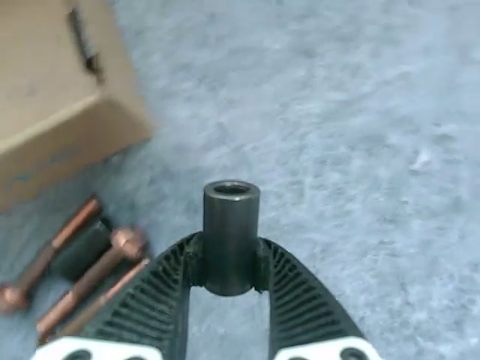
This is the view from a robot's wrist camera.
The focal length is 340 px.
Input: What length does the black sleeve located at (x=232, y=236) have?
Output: 3.9 cm
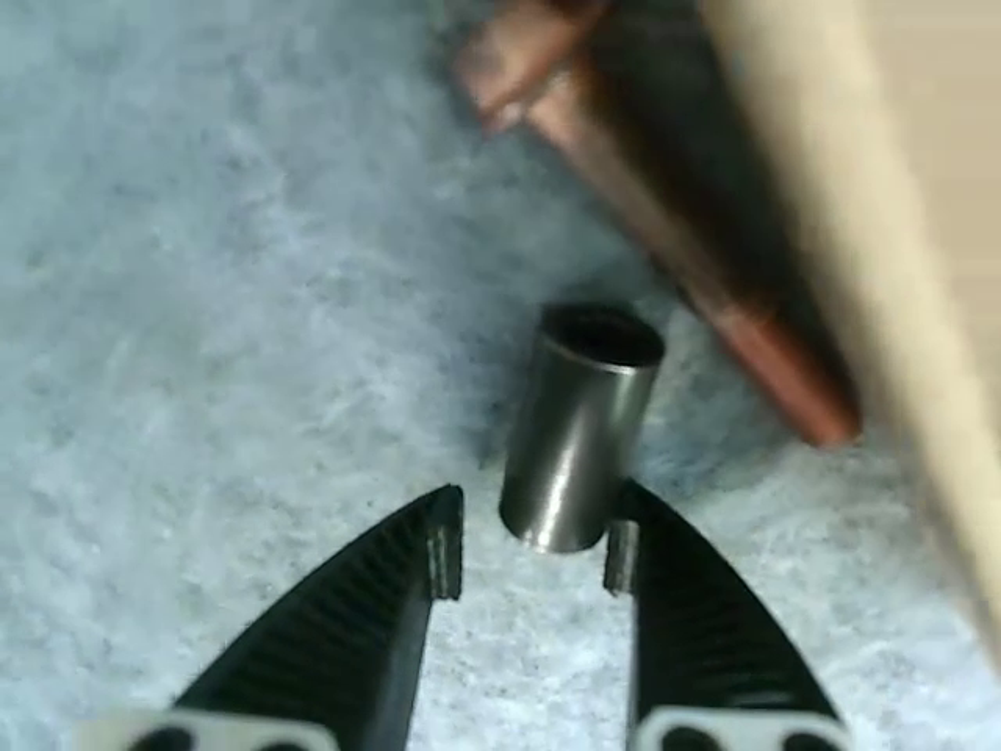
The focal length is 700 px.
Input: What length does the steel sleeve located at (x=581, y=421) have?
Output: 3.7 cm
